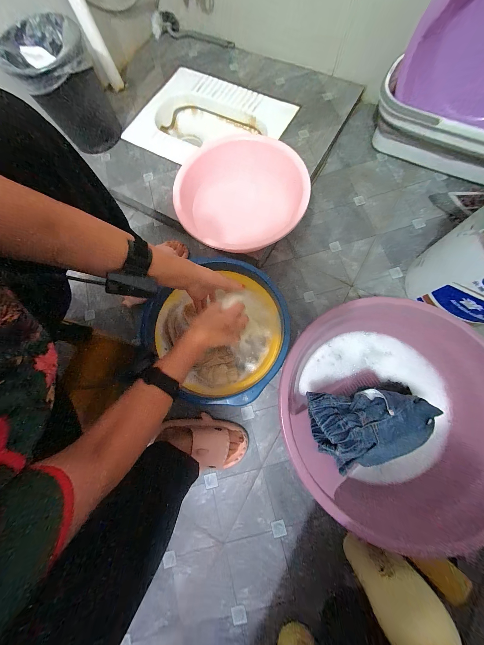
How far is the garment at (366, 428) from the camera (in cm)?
42.5
